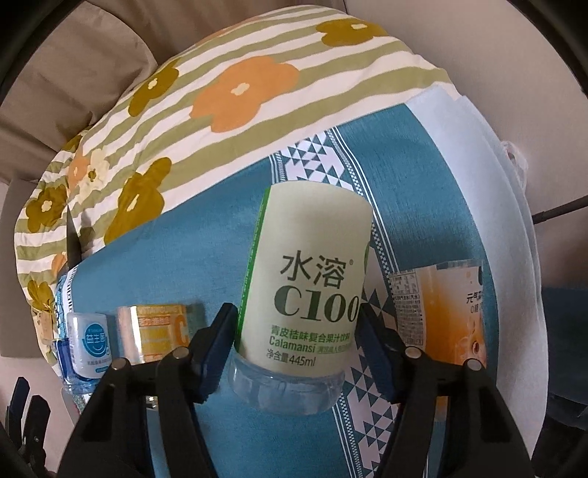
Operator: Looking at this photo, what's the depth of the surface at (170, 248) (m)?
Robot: 0.193 metres
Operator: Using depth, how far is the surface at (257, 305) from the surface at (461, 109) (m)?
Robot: 0.212 metres
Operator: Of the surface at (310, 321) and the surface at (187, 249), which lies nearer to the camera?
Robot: The surface at (310, 321)
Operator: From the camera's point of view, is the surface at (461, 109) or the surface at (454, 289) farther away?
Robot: The surface at (461, 109)
